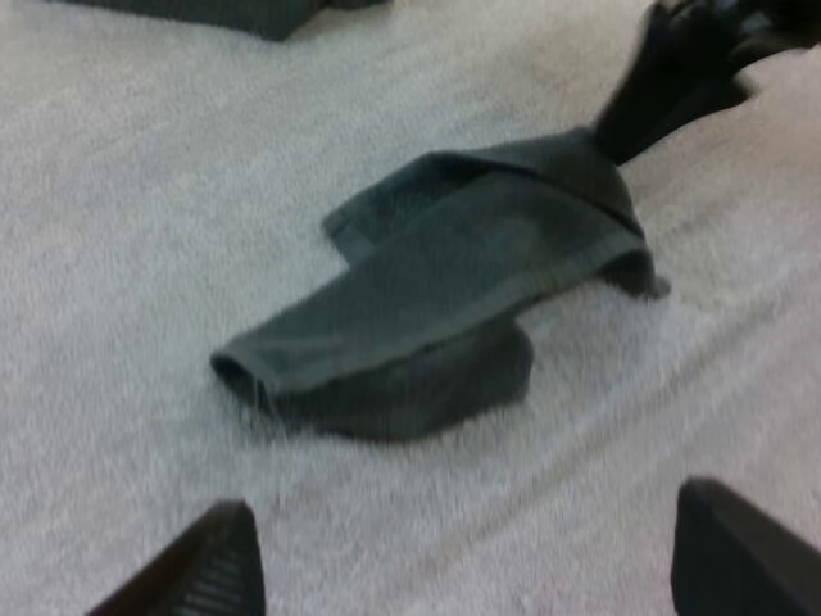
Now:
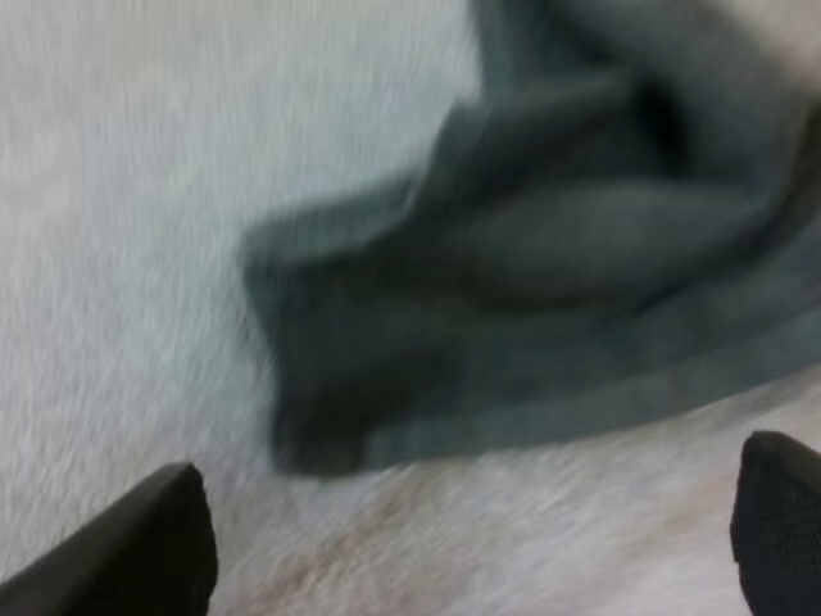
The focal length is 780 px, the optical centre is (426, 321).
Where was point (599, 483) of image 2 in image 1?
[371, 509]
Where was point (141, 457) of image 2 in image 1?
[15, 499]
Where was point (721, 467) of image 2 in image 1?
[459, 495]
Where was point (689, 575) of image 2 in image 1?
[433, 572]
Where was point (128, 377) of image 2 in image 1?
[9, 440]
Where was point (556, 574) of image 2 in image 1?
[335, 575]
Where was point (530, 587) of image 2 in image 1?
[315, 585]
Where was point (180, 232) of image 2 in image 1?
[59, 334]
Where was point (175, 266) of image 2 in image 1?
[53, 358]
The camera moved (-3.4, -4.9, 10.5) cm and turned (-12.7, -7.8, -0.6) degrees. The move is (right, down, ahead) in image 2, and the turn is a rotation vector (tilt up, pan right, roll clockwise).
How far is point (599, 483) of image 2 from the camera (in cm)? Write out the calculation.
Same point in image 1: (371, 509)
Lens distortion: small
Without the rotation = (371, 509) rotated by (12.7, 7.8, 0.6) degrees = (477, 332)
Shift in y = 332 - 483 = -151 px
Pixels from centre = 332 - 321 = 11 px
Depth = (focal length * move down - pixels from centre * move ahead) / shift = (780 * (-4.9) - 11 * 10.5) / (-151) = (-3822 - 115.5) / (-151) = -3937.5 / (-151) = 26.1 cm
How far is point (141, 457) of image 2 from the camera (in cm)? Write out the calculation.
Same point in image 1: (15, 499)
Lens distortion: small
Without the rotation = (15, 499) rotated by (12.7, 7.8, 0.6) degrees = (150, 314)
Shift in y = 314 - 457 = -143 px
Pixels from centre = 314 - 321 = -7 px
Depth = (focal length * move down - pixels from centre * move ahead) / shift = (780 * (-4.9) - (-7) * 10.5) / (-143) = (-3822 - (-73.5)) / (-143) = -3748.5 / (-143) = 26.2 cm
